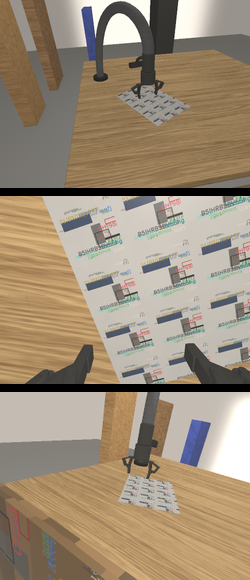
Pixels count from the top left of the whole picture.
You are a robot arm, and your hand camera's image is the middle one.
how far away is the point at <129, 269> from the camera in this shot
16.9 centimetres
How far away from the viewer does the point at <47, 321> sit?
18.7 centimetres
How far is the point at <47, 321> away from the point at <224, 321>?
21.2 centimetres
Along the viewing direction, how far away is the point at <105, 344>?
19.7 centimetres
Let me know the depth of the point at <202, 256>.
16.6 centimetres
What's the camera depth reading for the point at <224, 321>?
18.9 centimetres
Give me the depth of the point at <26, 272>.
16.9 centimetres
